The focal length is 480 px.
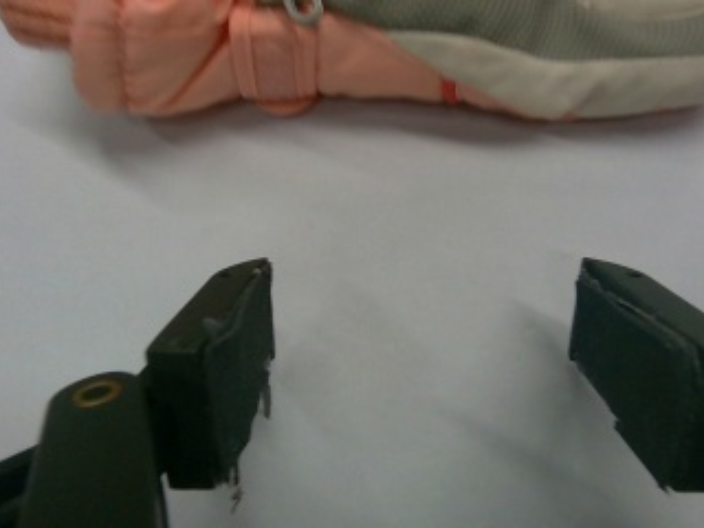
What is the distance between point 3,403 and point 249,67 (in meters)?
0.10

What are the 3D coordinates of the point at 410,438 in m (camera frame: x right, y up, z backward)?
(0.013, -0.037, -0.101)

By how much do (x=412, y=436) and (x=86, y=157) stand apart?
12.7 centimetres

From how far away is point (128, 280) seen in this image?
0.13 metres

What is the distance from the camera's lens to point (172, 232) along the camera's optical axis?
0.13 metres

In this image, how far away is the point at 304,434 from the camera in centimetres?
10.3

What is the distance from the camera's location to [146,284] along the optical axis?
0.12 metres

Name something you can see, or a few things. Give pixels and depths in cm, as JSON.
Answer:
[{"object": "grey-palmed glove", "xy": [531, 42], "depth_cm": 12.5}]

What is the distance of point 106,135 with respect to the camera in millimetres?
155

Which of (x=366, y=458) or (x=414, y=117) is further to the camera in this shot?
(x=414, y=117)

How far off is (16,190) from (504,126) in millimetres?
148

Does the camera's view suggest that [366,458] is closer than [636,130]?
Yes

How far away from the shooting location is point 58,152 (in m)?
0.15

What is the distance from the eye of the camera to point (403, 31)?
0.13 m

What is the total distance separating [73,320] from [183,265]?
2.9 cm

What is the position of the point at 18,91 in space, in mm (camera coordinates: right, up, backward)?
(-114, 59, -170)

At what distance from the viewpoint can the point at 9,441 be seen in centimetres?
11.0
